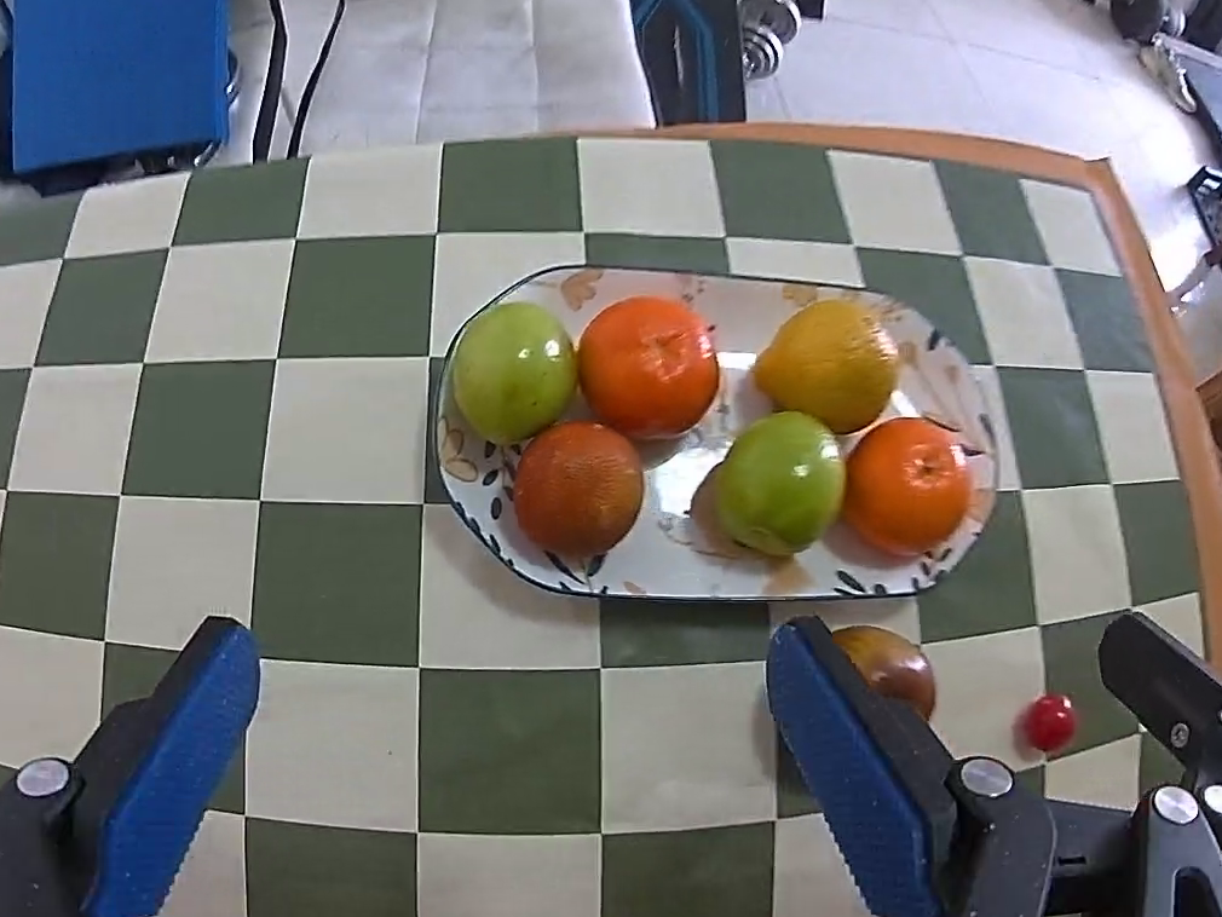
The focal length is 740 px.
> To tow the yellow fruit at (829, 365) toward the nearer side edge of the picture, do you pull it left?
[A] no [B] yes
A
> Tapping the yellow fruit at (829, 365) on its left side as the camera sees it: will that move the yellow fruit at (829, 365) away from the small red tomato at (1050, 715)?
[A] no [B] yes
A
> In top-left-origin pixel coordinates, would checking whether the y of the yellow fruit at (829, 365) is below the y of the small red tomato at (1050, 715) numerically return true?
[A] yes [B] no
A
> From the viewpoint of someone standing in front of the camera but facing away from the lens, on which side, right or left, does the reddish orange at (647, 365) sit relative to the small red tomato at (1050, 715)?
[A] right [B] left
B
